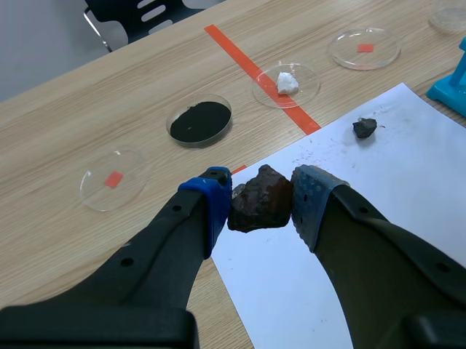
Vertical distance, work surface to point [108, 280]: 7.8 in
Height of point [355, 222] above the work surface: 6.6 in
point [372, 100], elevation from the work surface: 0.0 in
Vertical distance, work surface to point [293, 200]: 5.3 in
